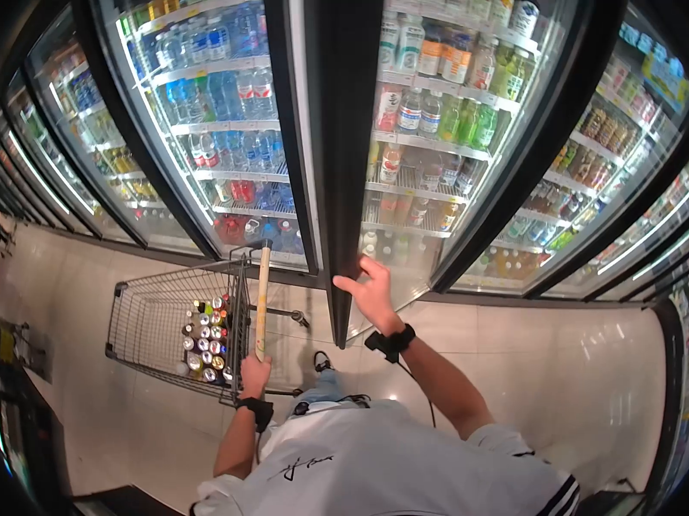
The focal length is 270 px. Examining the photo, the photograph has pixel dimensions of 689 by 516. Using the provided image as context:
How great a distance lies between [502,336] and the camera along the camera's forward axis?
1481mm

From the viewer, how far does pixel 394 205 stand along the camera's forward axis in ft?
3.741

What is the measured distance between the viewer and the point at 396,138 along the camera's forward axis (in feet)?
2.571

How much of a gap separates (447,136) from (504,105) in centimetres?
23.0

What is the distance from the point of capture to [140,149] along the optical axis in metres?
0.684

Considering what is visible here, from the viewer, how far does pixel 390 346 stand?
17.81 inches

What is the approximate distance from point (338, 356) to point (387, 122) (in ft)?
4.180

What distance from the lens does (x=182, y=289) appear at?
97.3 cm

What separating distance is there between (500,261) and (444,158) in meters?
0.747

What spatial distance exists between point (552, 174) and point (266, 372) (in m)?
1.155

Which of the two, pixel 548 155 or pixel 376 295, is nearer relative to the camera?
pixel 376 295

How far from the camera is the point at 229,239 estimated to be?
4.390 feet

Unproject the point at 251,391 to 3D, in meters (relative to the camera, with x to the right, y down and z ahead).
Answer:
(-0.215, 0.311, 0.529)

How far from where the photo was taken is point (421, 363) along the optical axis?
404 mm

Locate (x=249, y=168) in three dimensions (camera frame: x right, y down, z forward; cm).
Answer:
(-40.9, -38.1, 103.7)

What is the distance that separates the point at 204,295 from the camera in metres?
1.045

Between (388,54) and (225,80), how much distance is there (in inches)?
20.79

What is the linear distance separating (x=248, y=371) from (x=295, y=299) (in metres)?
1.064

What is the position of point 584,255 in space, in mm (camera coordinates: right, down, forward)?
(1213, 0, 923)
